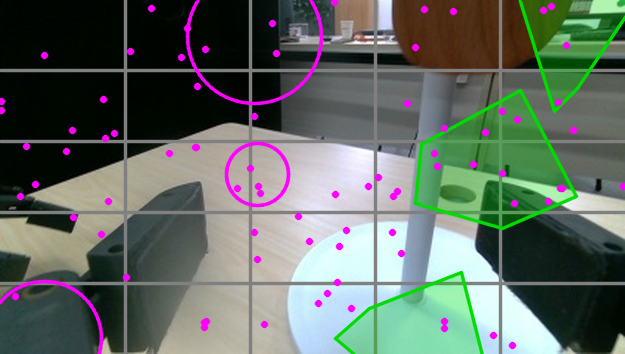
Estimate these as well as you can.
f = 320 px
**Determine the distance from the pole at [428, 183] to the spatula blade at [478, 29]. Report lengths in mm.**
The distance is about 97 mm.

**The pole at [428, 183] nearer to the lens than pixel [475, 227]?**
yes

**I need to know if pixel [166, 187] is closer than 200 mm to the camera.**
no

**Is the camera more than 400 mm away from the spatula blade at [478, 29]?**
no

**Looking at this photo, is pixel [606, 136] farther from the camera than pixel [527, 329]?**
yes

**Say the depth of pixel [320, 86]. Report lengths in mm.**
About 1888 mm from the camera.

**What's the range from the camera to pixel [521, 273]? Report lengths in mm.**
81 mm from the camera.

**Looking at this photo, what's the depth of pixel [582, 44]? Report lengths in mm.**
Maybe 1154 mm.

